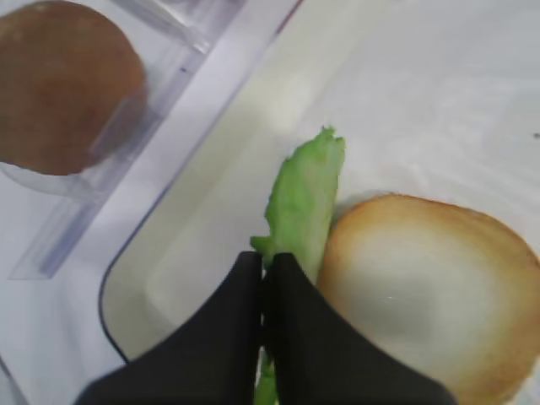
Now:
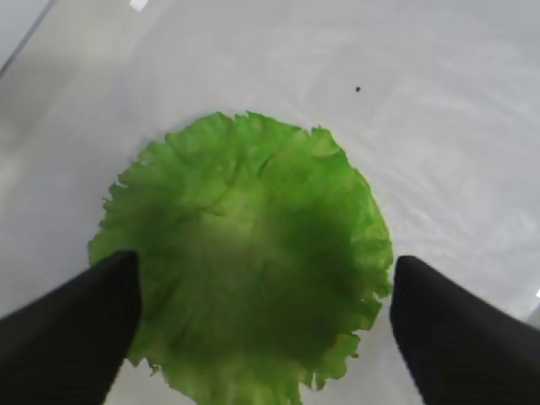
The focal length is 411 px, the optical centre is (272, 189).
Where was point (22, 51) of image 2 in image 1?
[220, 117]
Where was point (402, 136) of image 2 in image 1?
out of view
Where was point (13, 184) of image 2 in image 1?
[203, 224]
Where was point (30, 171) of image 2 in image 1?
[217, 214]
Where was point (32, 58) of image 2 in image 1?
[226, 121]
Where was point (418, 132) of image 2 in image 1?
out of view
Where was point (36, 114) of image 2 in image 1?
[224, 166]
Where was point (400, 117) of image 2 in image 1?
out of view
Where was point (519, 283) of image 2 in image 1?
out of view
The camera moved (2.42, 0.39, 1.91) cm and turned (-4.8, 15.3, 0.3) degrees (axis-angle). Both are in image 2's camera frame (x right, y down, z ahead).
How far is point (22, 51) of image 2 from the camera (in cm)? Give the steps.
In image 1: (220, 117)
Lens distortion: small
Without the rotation = (220, 117) rotated by (4.8, -15.3, -0.3) degrees = (99, 74)
Parallax in x = 99 - 22 = 77 px
Pixels from centre = 99 - 272 = -173 px
Depth = (focal length * move right - pixels from centre * move ahead) / parallax = (411 * 2.42 - (-173) * 1.91) / 77 = (994.62 - (-330.43)) / 77 = 1325.05 / 77 = 17.2 cm
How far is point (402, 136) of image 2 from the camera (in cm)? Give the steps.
In image 1: out of view, so can't triangulate
Depth ≈ 17.6 cm
